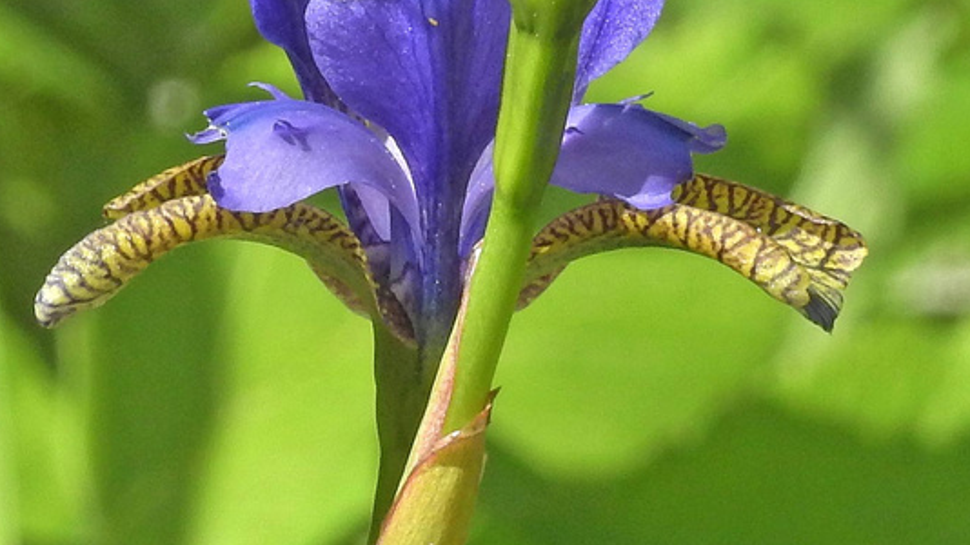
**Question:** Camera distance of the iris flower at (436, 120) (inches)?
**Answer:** 11.0in

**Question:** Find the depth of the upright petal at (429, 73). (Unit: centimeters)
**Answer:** 27.8cm

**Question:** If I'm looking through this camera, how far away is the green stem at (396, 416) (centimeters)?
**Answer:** 27.7cm

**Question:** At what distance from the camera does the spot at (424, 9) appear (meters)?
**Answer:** 0.275m

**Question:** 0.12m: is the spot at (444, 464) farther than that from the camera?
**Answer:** yes

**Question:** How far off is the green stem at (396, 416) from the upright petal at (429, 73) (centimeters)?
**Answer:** 3.2cm

